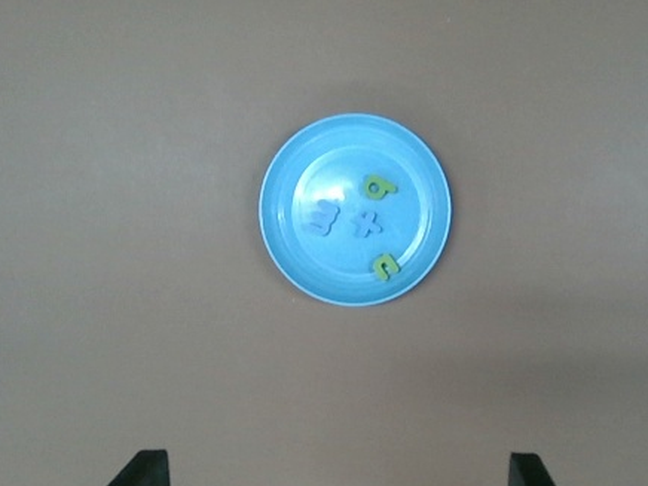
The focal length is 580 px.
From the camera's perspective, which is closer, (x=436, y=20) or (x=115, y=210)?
(x=436, y=20)

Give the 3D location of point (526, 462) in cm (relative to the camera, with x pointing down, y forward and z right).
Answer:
(5.4, 13.6, 5.0)

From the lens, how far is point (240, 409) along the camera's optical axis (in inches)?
25.40

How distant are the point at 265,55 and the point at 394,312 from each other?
308mm

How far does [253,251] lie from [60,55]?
293 mm

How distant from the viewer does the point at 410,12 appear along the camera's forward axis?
61.2cm

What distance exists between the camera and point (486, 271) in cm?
61.4

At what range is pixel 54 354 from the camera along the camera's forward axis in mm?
662

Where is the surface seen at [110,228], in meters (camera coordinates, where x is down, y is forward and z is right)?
(-0.015, 0.650, -0.231)

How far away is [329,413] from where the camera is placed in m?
0.636

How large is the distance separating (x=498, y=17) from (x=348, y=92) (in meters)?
0.178

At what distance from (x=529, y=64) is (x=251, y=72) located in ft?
0.970

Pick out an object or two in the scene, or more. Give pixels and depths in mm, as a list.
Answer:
- blue plate (341, 156): 615 mm

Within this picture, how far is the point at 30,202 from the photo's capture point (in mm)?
658

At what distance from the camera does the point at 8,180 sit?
0.659 meters

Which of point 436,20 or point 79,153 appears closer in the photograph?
point 436,20

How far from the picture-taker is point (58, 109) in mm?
651
